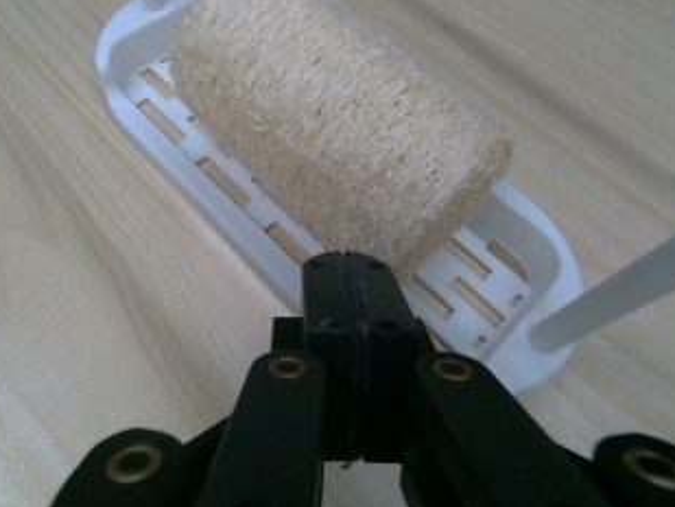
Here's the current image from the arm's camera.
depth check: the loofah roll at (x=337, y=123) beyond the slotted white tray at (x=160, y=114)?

no

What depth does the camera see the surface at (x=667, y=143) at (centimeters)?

18.0

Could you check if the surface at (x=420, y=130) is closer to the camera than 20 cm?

yes

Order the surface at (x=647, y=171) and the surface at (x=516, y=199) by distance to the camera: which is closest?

surface at (x=516, y=199)

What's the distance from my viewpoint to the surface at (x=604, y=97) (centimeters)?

18.6

